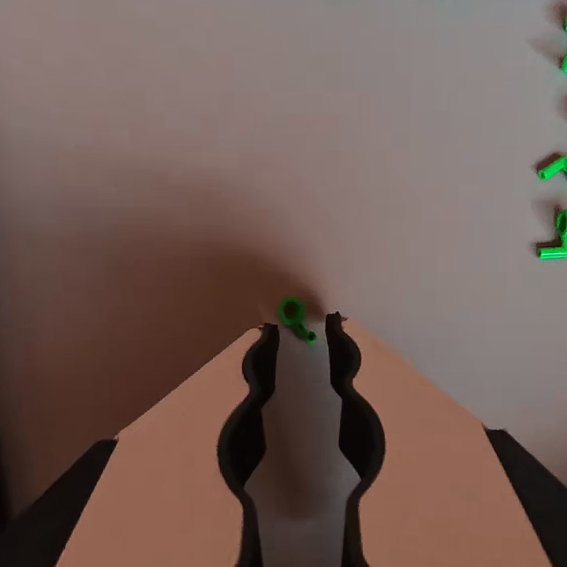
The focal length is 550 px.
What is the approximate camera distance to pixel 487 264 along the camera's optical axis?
16.3 cm

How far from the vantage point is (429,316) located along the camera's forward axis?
160mm

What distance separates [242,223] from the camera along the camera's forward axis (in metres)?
0.168

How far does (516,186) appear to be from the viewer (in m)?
0.169

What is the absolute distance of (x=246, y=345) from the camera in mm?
122

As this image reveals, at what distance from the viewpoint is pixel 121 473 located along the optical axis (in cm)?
8.5

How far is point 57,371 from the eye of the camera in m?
0.157

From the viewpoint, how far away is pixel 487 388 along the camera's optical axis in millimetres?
153

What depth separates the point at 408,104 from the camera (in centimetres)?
17.7

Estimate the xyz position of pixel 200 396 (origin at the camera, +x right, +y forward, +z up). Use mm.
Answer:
(-16, 103, -22)
